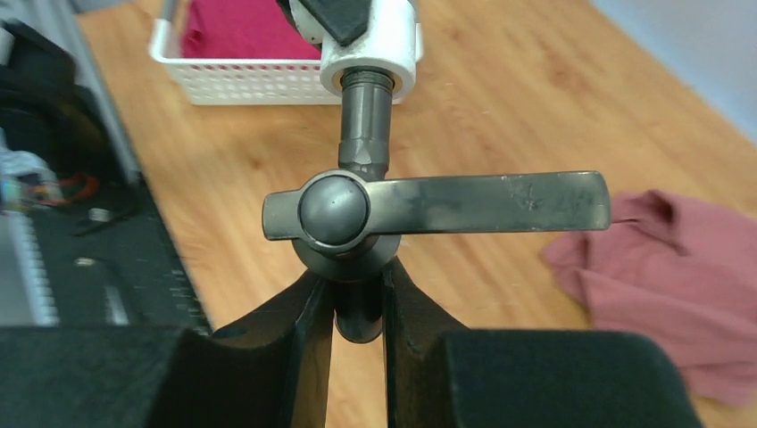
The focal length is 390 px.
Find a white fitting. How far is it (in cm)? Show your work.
Location: (382, 49)
Opposite edges: (321, 49), (415, 49)
Apparent span = 415 - 321 = 94 px
True span ~ 3.5 cm
Distance = focal length * true span / apparent span = 390 * 3.5 / 94 = 14.5 cm
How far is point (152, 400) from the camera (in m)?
0.030
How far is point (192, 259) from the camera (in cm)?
40.0
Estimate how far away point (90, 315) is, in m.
0.369
